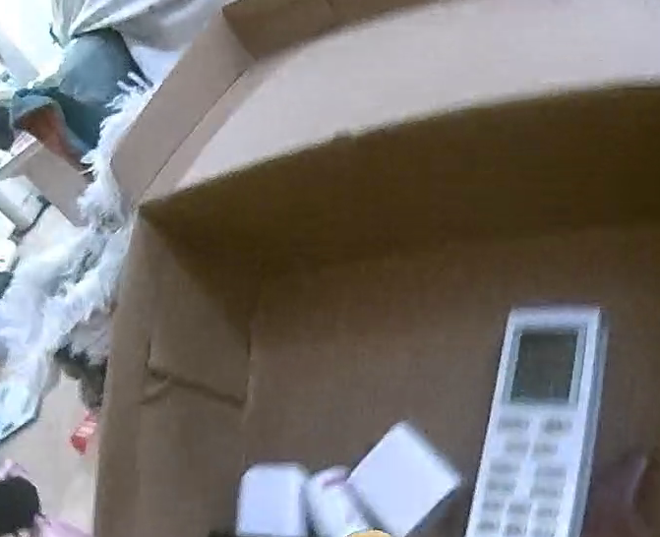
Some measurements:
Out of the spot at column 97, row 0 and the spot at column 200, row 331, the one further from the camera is the spot at column 97, row 0.
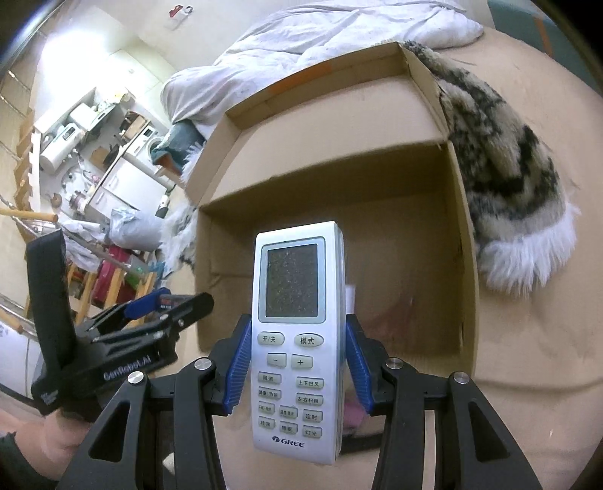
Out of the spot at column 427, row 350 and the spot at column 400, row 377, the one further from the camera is the spot at column 427, row 350.
